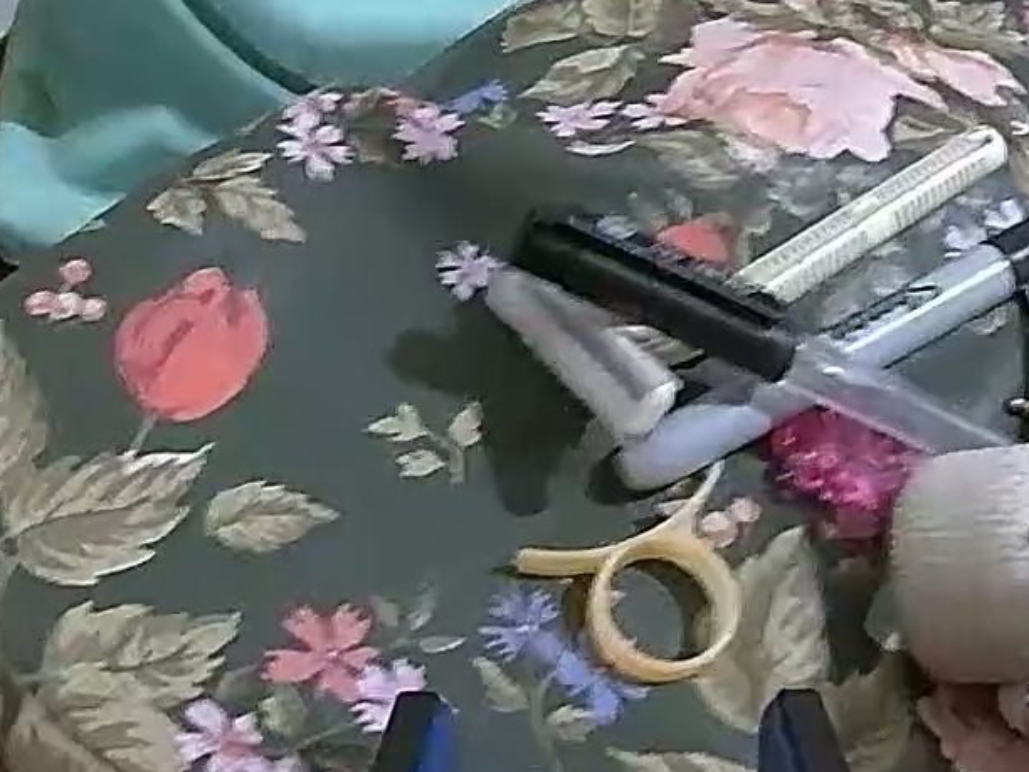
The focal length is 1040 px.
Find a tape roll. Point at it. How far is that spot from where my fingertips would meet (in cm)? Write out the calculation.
Where the fingertips would meet: pixel (609, 735), depth ≈ 13.1 cm
Tape roll: pixel (989, 528), depth ≈ 15.4 cm
Forward = object depth − fingertip depth = 15.4 − 13.1 = 2.3 cm
Right of the fingertips ≈ 5.9 cm
Down from the fingertips ≈ -2.5 cm
Distance = √(forward² + right² + down²) = √(2.3² + 5.9² + (-2.5)²) = 6.8 cm
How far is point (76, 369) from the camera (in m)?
0.151
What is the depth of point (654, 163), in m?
0.184
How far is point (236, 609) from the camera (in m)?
0.141
